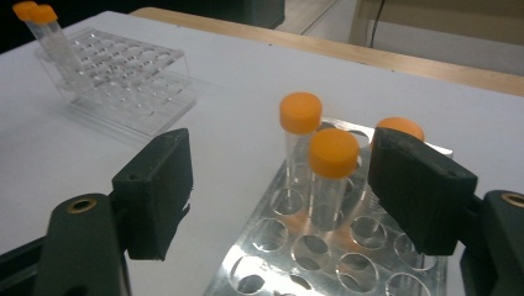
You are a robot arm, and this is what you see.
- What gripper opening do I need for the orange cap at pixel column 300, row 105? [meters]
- Roughly 0.019 meters.
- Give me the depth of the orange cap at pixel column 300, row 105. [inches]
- Roughly 5.1 inches.
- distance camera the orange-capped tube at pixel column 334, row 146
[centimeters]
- Roughly 11.2 centimeters.
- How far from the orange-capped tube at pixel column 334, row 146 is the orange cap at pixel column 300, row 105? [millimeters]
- Roughly 30 millimeters.
